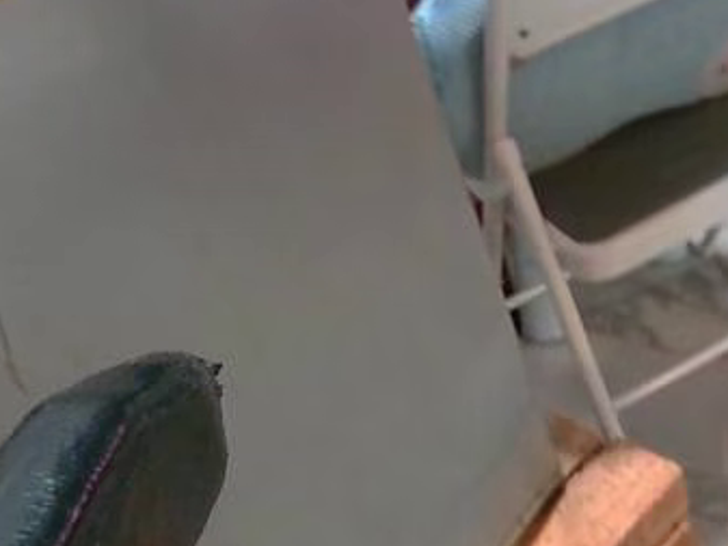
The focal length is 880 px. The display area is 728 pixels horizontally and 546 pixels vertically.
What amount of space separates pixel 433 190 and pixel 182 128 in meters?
0.21

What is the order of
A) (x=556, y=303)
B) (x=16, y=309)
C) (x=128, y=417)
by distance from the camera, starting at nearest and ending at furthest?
(x=128, y=417) → (x=16, y=309) → (x=556, y=303)

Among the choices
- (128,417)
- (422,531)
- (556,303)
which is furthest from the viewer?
(556,303)

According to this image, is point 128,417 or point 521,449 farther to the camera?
point 521,449

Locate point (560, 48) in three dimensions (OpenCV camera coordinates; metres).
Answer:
(0.176, -0.199, 0.789)

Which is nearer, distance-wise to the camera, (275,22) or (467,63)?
(275,22)

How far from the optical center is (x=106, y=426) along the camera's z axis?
0.244ft

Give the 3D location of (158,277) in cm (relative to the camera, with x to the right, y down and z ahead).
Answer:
(-11.4, 0.4, 50.5)

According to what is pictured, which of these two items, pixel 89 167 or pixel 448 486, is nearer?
pixel 89 167

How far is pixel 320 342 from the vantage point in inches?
23.43

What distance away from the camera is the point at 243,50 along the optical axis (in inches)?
20.74

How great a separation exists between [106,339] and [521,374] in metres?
0.40

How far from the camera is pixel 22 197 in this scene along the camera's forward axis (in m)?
0.45

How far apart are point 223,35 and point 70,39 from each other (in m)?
0.09

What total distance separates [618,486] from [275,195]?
1.579ft

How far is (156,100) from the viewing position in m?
0.49

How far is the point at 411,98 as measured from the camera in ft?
2.05

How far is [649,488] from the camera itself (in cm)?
81.4

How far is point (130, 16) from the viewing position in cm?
47.5

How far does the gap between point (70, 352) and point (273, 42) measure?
0.707ft

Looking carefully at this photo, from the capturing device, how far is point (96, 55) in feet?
1.53

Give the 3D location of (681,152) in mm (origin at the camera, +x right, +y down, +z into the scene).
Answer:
(327, -124, 890)

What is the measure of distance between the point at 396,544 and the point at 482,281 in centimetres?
22.2
